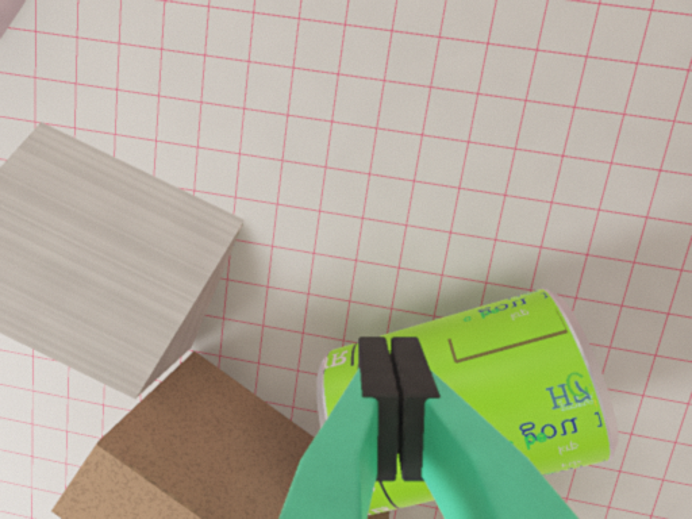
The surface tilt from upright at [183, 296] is 53°.
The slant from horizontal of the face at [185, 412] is 90°.
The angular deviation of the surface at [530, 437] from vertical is 86°.
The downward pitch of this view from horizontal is 76°.
